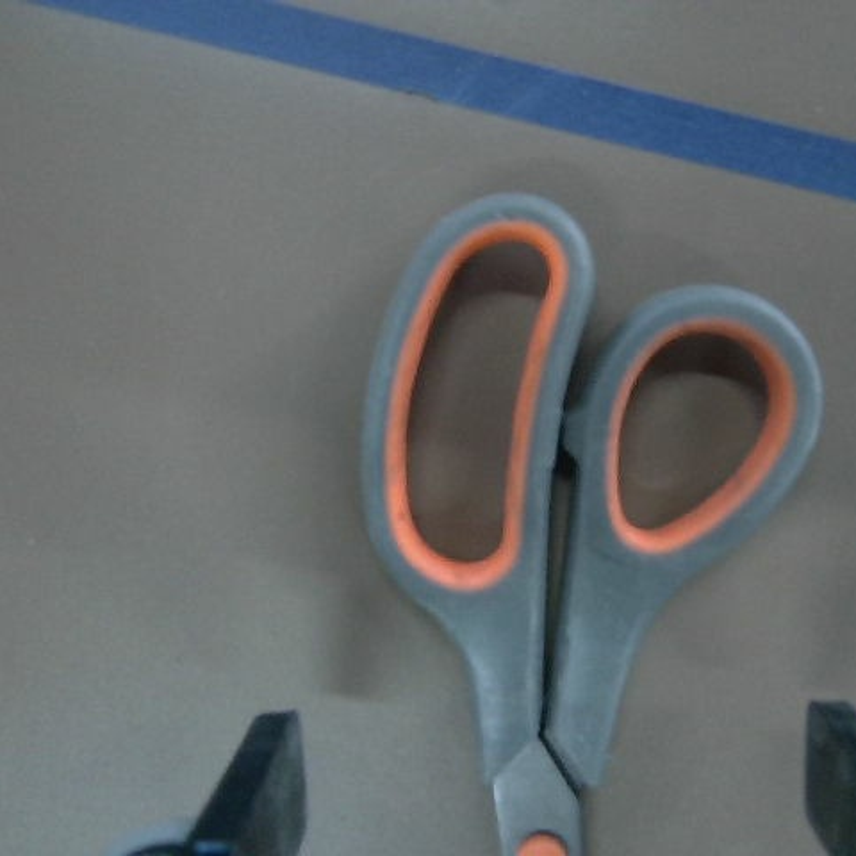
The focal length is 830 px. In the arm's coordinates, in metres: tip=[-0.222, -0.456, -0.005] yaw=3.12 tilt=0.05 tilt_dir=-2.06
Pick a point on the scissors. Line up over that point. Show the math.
Scissors: pixel (544, 730)
Spot straight below the gripper: (548, 728)
Gap right in the image ≈ -0.001 m
Gap up in the image ≈ 0.000 m
Image right, in the arm's axes = (cos(yaw), sin(yaw)) = (cos(3.12), sin(3.12)) = (-1.000, 0.022)
Image up, in the arm's axes = (-sin(yaw), cos(yaw)) = (-0.022, -1.000)
Move = gap right × image right + gap up × image up = -0.001 × (-1.000, 0.022) + 0.000 × (-0.022, -1.000) = (0.001, 0.000) m
Target = tip + move = (-0.222, -0.456) + (0.001, 0.000) = (-0.221, -0.456) m
Distance to move = √(0.001² + 0.000²) = 0.001 m
Lined up already (within 0.02 m)? 0.001 < 0.02, so yes
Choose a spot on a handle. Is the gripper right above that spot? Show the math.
Handle: pixel (489, 601)
Spot straight below the gripper: (548, 728)
Gap right in the image ≈ -0.012 m
Gap up in the image ≈ 0.027 m
Image right, in the arm's axes = (cos(yaw), sin(yaw)) = (cos(3.12), sin(3.12)) = (-1.000, 0.022)
Image up, in the arm's axes = (-sin(yaw), cos(yaw)) = (-0.022, -1.000)
Move = gap right × image right + gap up × image up = -0.012 × (-1.000, 0.022) + 0.027 × (-0.022, -1.000) = (0.011, -0.027) m
Target = tip + move = (-0.222, -0.456) + (0.011, -0.027) = (-0.211, -0.483) m
Distance to move = √(0.011² + (-0.027)²) = 0.029 m
Lined up (within 0.02 m)? 0.029 ≥ 0.02, so no
